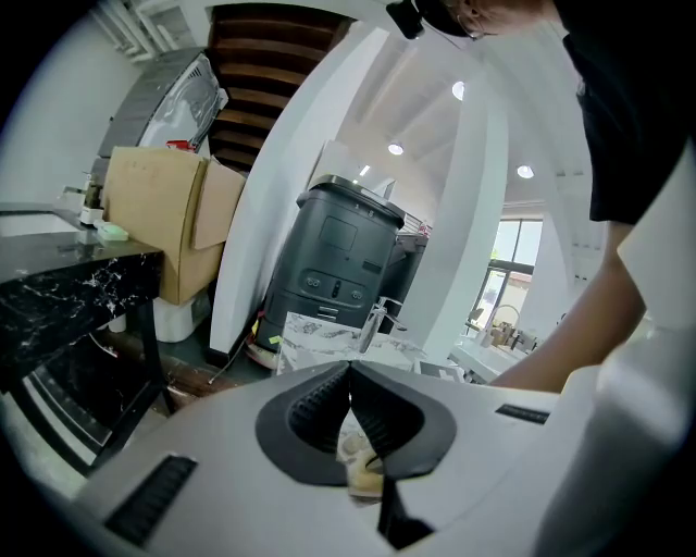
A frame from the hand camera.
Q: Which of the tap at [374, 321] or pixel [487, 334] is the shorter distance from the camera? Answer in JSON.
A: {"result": "tap at [374, 321]"}
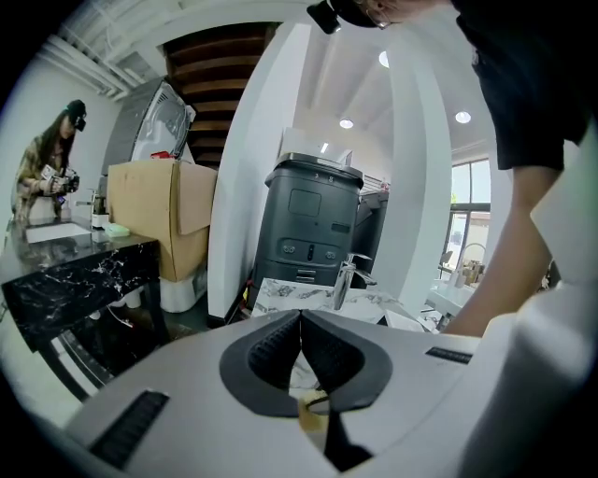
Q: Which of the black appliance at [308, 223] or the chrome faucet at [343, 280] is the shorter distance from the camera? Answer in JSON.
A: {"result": "chrome faucet"}
